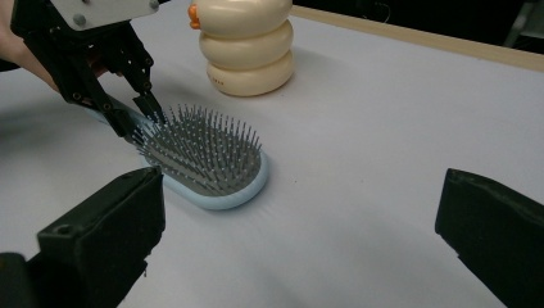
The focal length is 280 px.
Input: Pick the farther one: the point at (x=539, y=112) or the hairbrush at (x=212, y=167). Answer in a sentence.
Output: The point at (x=539, y=112) lies farther out.
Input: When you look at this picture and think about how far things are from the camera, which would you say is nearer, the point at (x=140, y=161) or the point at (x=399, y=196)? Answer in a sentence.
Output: I'd say the point at (x=399, y=196).
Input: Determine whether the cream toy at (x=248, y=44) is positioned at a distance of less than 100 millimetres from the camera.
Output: no
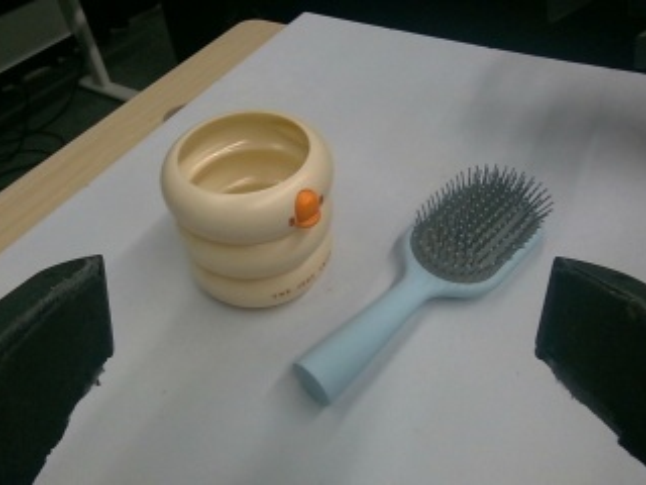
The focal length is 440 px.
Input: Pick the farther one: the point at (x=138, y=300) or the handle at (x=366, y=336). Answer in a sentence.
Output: The point at (x=138, y=300) lies farther out.
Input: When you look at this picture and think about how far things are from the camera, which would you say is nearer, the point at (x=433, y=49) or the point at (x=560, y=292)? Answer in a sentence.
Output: I'd say the point at (x=560, y=292).
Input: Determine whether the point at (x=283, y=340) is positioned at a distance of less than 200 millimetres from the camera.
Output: no
